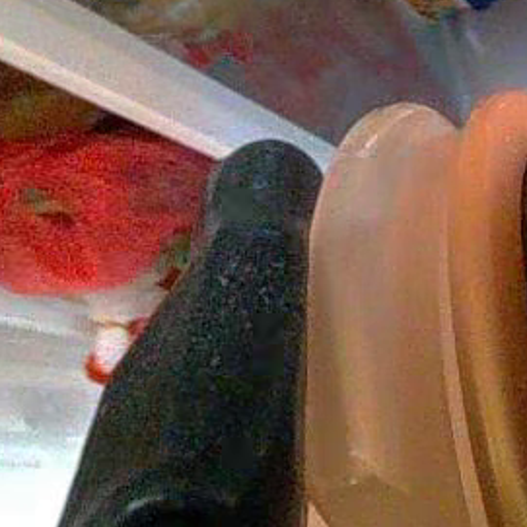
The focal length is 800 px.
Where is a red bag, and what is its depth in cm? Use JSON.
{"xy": [67, 214], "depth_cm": 43.6}
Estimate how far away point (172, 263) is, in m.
0.480
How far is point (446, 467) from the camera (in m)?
0.071
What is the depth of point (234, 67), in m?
0.488
